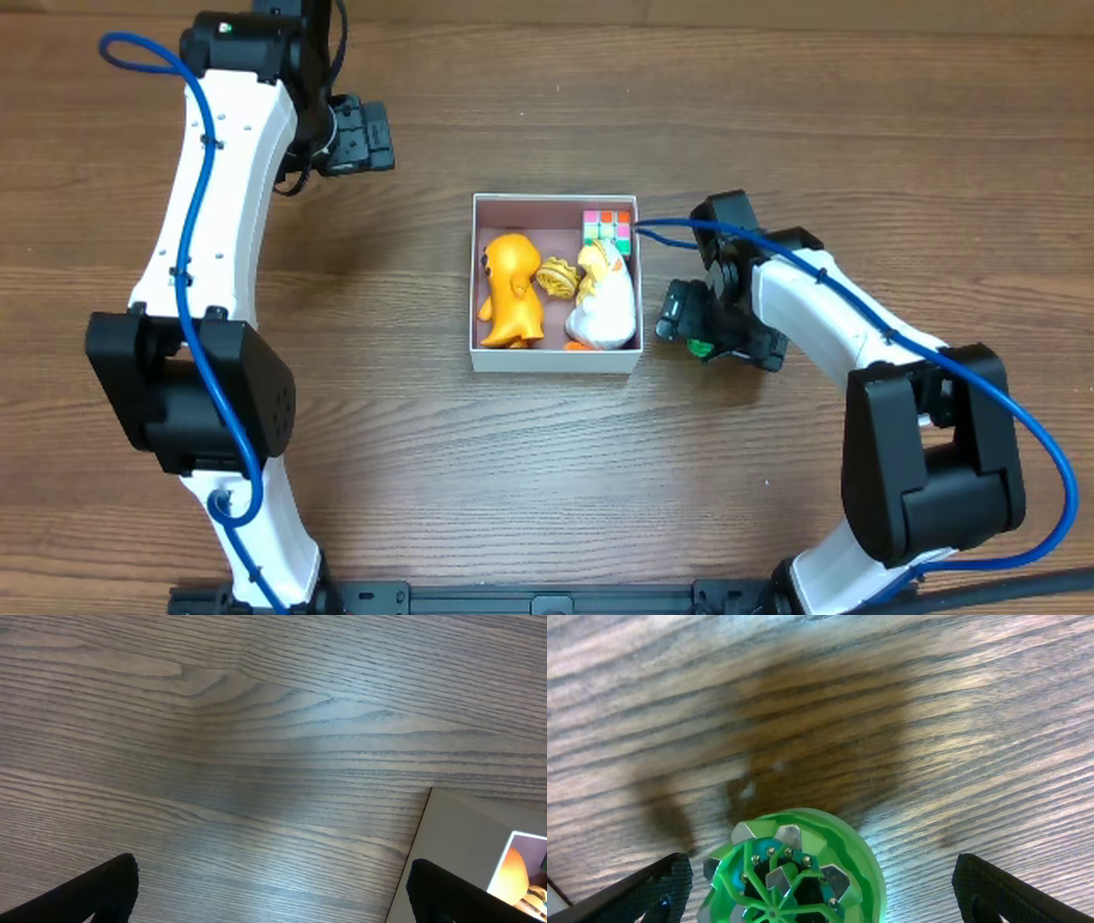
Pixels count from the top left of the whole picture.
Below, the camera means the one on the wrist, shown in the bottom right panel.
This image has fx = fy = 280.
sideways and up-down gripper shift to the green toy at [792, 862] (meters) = left: 0.007, up: 0.017
